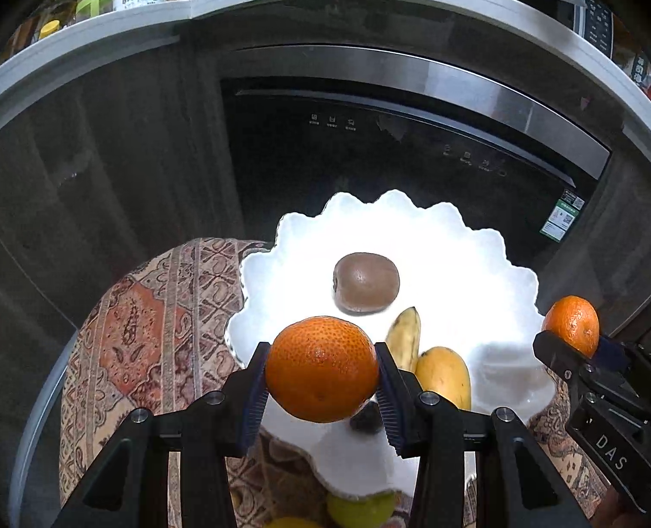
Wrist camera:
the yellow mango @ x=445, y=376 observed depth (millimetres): 173
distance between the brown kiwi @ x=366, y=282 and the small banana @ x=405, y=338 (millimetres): 58
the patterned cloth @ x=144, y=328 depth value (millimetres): 230
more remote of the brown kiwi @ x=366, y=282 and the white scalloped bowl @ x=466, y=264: white scalloped bowl
